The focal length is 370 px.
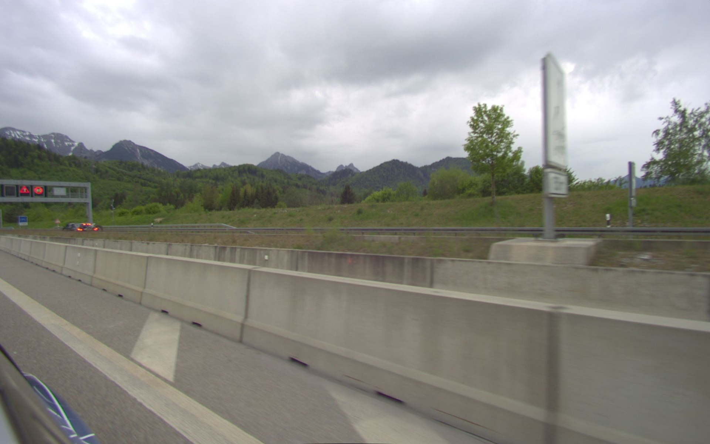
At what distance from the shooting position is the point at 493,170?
2516 centimetres

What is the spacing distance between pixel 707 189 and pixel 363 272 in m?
22.6

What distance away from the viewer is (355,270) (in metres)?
7.49

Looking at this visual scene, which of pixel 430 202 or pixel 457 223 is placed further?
pixel 430 202

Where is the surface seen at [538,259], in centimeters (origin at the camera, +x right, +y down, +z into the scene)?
(277, 55, 540)

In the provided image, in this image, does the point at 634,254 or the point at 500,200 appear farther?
the point at 500,200

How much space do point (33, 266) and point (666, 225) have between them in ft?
91.4

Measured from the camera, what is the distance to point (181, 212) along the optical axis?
7365cm

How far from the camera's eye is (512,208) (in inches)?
984

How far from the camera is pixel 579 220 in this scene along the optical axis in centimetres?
2078

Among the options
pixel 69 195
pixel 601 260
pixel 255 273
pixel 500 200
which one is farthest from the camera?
pixel 69 195

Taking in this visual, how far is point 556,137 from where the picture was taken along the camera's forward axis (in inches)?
214

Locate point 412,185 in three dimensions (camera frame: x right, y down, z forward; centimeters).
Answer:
(642, -347, 3737)

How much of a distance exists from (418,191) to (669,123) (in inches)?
798

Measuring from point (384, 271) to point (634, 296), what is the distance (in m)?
3.77

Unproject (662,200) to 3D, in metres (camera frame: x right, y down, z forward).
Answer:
(16.77, -1.06, 19.76)

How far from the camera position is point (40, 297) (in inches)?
312

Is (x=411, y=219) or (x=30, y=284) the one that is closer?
(x=30, y=284)

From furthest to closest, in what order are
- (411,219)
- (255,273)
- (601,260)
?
(411,219)
(255,273)
(601,260)

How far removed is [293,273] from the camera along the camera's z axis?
8.60 meters

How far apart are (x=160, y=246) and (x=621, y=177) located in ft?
97.5

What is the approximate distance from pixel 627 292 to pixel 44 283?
12.7m

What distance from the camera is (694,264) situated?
15.2ft
